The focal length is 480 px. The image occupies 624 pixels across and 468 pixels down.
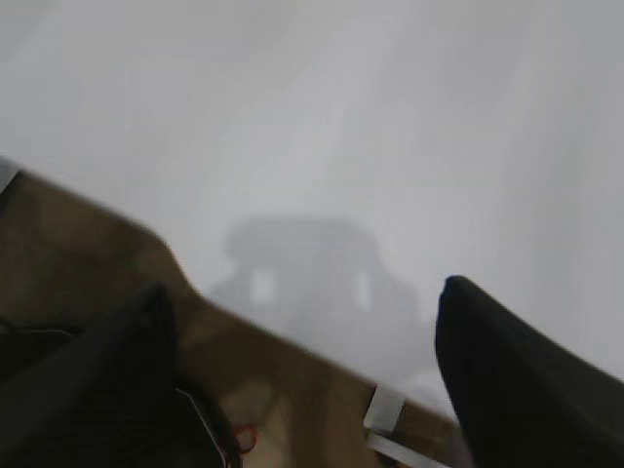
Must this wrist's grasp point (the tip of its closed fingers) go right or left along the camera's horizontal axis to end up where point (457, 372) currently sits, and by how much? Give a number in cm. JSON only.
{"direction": "right", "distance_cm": 3.4}

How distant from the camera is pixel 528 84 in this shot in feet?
1.002

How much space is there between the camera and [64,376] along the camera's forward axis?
0.078 metres

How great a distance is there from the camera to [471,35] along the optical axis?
31.8cm

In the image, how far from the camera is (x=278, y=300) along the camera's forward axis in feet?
0.832

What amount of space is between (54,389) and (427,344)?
20.4 cm

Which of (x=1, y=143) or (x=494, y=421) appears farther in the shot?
(x=1, y=143)

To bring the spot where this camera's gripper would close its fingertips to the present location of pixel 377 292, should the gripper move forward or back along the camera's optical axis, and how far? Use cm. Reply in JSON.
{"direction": "forward", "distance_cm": 13.5}

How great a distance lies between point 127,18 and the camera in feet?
1.033

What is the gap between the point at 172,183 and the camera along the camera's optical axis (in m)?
0.274

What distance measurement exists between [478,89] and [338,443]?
2.532 ft

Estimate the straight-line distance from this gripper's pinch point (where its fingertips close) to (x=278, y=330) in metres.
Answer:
0.133

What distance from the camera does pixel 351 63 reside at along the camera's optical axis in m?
0.307

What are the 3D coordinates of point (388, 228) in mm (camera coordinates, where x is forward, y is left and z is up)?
(269, -42, -7)

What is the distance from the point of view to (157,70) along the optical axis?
0.301 meters

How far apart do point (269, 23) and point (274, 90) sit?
0.168 ft

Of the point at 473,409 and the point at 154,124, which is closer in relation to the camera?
the point at 473,409

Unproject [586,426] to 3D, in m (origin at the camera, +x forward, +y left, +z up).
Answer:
(0.063, -0.035, -0.027)

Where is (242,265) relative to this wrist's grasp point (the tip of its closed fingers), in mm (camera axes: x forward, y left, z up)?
(139, 38, -1)

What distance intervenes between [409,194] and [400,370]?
98mm

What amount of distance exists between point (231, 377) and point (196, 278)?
72.4 centimetres

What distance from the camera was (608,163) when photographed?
0.945 feet

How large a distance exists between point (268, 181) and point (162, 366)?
0.175m

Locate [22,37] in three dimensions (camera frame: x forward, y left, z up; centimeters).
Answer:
(30.8, 18.6, 11.4)
